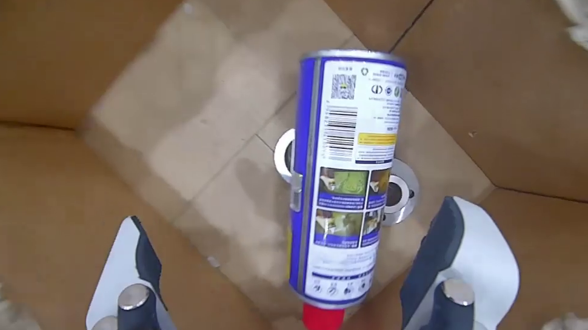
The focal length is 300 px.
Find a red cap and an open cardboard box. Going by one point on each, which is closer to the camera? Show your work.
Red cap: at (322, 317), depth ~ 21.1 cm
Open cardboard box: at (28, 65), depth ~ 16.4 cm
Compare the depths: 16.4 < 21.1
Answer: open cardboard box
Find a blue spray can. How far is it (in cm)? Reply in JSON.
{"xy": [347, 158], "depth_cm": 17.1}
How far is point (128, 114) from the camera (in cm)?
24.7
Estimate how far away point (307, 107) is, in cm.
17.5
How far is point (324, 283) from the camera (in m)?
0.19
